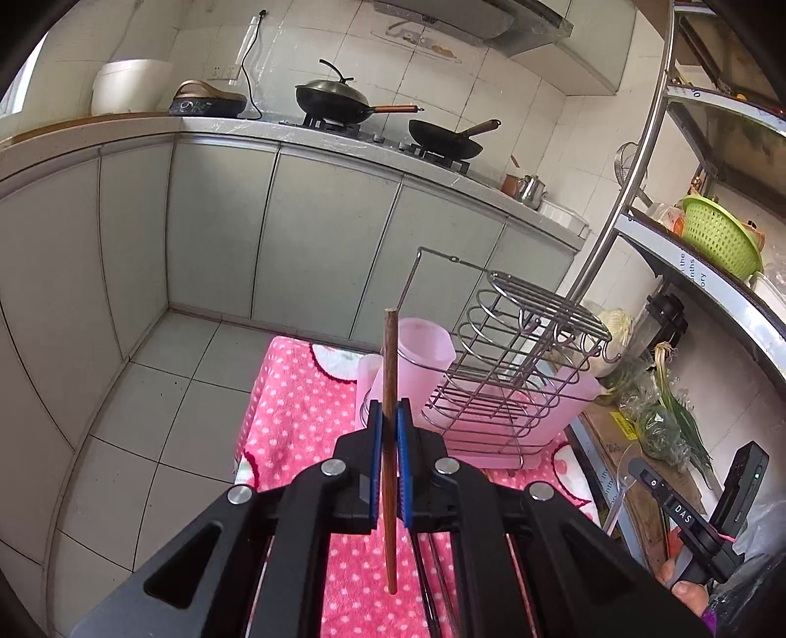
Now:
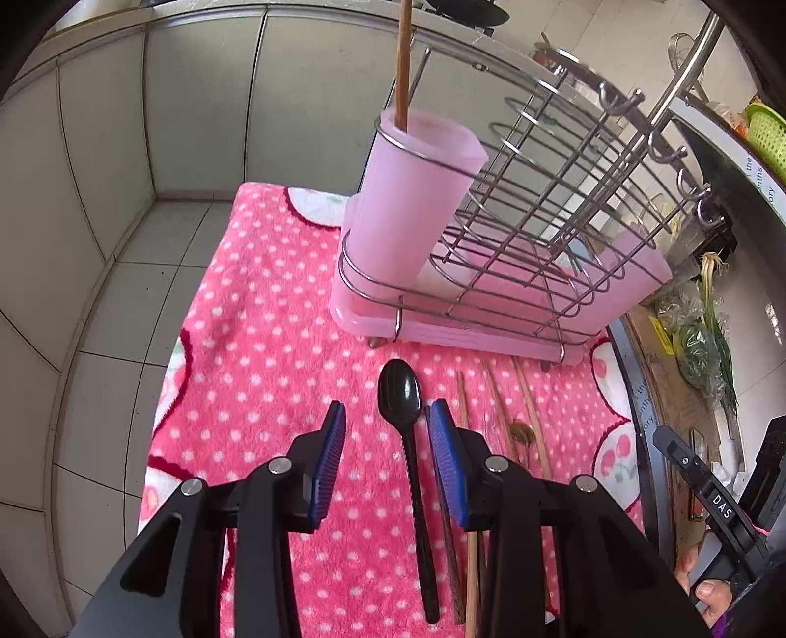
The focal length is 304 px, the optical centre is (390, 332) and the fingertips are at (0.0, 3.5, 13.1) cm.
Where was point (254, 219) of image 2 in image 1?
[291, 372]
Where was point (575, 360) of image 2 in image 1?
[535, 465]
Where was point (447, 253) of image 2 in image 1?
[434, 402]
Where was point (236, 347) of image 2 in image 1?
[289, 468]
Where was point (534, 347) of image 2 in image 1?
[500, 460]
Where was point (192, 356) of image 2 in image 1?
[258, 472]
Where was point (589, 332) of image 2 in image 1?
[542, 444]
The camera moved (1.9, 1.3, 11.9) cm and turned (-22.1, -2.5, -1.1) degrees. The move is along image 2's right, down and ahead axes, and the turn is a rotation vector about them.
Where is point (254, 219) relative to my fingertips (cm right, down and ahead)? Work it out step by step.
In image 1: (291, 372)
Lens distortion: too large to triangulate
Depth ~ 26.3 cm
Right of the camera ~ -13.4 cm
Down from the camera ~ -11.2 cm
From the fingertips = (right, down, depth) - fingertips = (-13.4, -11.2, 26.3) - (0.0, 3.5, 13.1) = (-13.4, -14.7, 13.2) cm
Between the fingers? no
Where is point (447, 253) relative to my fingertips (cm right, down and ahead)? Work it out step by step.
In image 1: (434, 402)
Lens distortion: too large to triangulate
Depth ~ 25.8 cm
Right of the camera ~ 5.0 cm
Down from the camera ~ -6.9 cm
From the fingertips = (right, down, depth) - fingertips = (5.0, -6.9, 25.8) - (0.0, 3.5, 13.1) = (5.0, -10.4, 12.7) cm
Between the fingers? no
